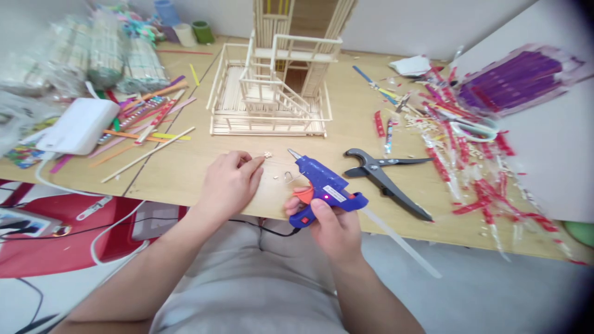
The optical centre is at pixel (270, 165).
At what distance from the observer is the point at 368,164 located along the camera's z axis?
265 mm

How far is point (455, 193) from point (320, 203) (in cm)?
29.7

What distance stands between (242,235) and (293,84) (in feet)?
1.643

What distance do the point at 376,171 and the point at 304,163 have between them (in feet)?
0.553

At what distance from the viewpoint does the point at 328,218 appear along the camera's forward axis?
16.2cm

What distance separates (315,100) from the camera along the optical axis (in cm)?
33.9

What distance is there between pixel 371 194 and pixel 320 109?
0.829 ft

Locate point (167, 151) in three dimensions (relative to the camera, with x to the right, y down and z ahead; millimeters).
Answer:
(-195, -36, 274)

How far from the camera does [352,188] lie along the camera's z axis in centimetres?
26.3

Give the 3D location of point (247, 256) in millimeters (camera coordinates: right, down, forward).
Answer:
(-53, 270, 327)

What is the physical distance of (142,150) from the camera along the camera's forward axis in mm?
270

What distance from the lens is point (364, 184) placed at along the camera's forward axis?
0.268 meters

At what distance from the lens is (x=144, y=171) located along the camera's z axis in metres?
0.255

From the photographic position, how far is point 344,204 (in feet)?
0.544

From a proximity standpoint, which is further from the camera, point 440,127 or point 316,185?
point 440,127

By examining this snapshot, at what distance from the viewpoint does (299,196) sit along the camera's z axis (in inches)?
7.96

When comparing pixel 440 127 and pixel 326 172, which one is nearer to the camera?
pixel 326 172

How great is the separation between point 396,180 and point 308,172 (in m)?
0.212

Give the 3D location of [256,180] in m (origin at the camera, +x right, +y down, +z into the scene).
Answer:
(-0.024, 0.031, 0.243)

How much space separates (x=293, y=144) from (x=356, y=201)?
0.590ft
